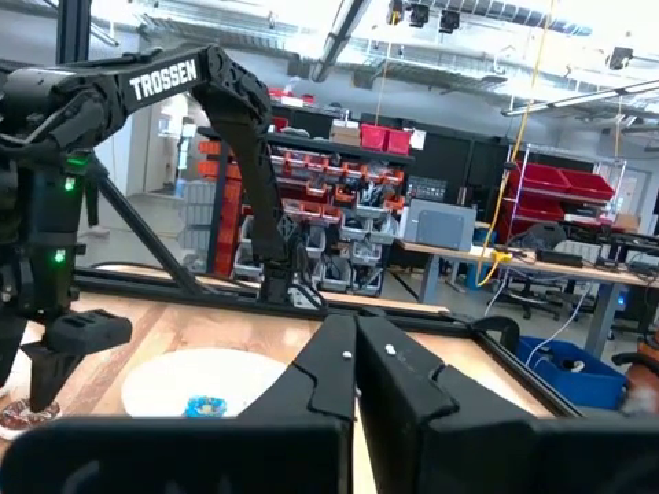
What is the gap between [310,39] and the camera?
479.9 cm

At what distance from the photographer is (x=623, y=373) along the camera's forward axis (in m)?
2.687

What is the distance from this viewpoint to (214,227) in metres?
2.430

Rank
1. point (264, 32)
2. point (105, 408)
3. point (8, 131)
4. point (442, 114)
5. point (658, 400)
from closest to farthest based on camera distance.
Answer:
point (8, 131)
point (105, 408)
point (658, 400)
point (264, 32)
point (442, 114)

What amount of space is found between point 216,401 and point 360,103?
4.968 metres

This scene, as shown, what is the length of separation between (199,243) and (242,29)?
3126 millimetres

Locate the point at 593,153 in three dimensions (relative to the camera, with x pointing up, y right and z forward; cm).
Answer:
(107.3, 301.0, 515.8)

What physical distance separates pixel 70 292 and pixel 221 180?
2127 mm

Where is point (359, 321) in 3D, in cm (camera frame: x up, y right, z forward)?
(-1.6, 0.6, 9.3)

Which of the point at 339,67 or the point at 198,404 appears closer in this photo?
the point at 198,404

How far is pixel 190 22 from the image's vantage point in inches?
181.88

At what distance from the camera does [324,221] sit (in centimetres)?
227.1

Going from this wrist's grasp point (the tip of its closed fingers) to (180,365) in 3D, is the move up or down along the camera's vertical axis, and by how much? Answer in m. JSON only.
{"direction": "down", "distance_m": 0.119}

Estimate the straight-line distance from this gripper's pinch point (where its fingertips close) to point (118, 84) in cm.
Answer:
36.5

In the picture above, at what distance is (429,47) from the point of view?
4685 mm

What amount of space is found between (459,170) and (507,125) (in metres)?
1.375

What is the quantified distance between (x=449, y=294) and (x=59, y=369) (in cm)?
348.2

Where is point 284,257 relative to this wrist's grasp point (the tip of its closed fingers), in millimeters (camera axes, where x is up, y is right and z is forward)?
(2, -80, 622)

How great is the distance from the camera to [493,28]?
424.0cm

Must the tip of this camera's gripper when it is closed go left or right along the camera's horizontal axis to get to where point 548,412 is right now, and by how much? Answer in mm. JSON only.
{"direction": "right", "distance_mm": 276}

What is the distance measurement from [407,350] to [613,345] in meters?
3.862

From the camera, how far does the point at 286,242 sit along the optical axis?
72.8 centimetres

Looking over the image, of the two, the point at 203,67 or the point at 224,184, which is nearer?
the point at 203,67

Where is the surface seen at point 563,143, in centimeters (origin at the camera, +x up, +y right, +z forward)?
(118.9, 268.0, 517.9)

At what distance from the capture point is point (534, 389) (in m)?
0.626

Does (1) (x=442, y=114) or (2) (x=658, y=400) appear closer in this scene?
(2) (x=658, y=400)

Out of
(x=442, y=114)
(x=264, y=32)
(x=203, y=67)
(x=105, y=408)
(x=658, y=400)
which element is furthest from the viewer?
(x=442, y=114)
